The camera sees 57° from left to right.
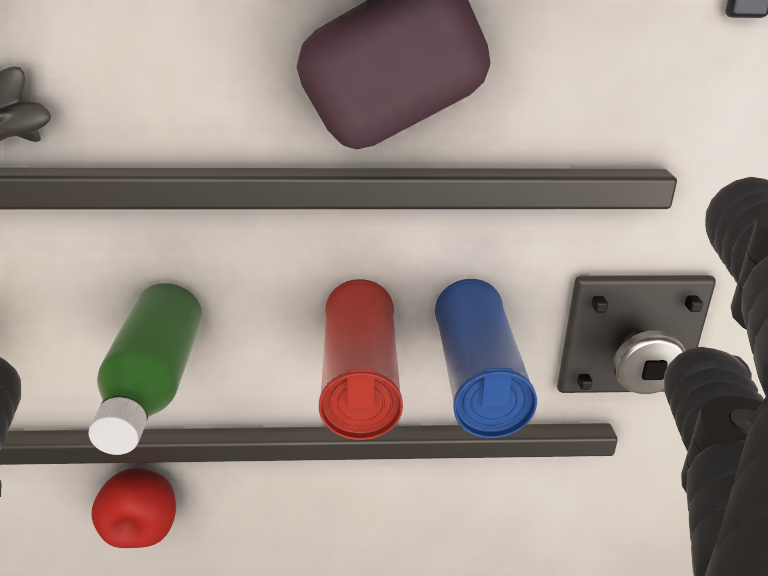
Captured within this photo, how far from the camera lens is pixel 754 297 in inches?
3.89

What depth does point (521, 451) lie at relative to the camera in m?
0.49

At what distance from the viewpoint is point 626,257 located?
0.44 meters

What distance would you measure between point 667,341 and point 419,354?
0.15 m

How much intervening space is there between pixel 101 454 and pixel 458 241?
281 millimetres

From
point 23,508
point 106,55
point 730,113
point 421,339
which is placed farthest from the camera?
point 23,508

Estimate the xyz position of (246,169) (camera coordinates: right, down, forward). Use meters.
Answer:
(-0.078, -0.067, 0.396)

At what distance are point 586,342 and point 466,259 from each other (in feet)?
0.33

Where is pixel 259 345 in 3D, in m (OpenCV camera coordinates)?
(-0.082, 0.038, 0.460)

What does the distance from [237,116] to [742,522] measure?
36.3 cm

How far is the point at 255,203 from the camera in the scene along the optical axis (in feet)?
1.29

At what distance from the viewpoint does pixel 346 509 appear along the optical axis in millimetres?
535

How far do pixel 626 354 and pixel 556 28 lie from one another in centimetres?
19.4

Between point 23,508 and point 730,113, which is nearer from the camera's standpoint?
point 730,113

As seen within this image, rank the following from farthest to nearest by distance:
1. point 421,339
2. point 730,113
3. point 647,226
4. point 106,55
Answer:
point 421,339 → point 647,226 → point 730,113 → point 106,55

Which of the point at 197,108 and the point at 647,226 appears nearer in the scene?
the point at 197,108

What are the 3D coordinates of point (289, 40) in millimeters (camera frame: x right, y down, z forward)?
(-50, -130, 368)

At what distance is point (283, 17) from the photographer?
0.36 metres

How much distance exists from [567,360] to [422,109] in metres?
0.21

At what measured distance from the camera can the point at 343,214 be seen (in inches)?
16.42

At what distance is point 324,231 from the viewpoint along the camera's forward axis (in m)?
0.42

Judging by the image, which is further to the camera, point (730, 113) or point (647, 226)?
point (647, 226)

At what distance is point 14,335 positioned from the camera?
1.474 ft
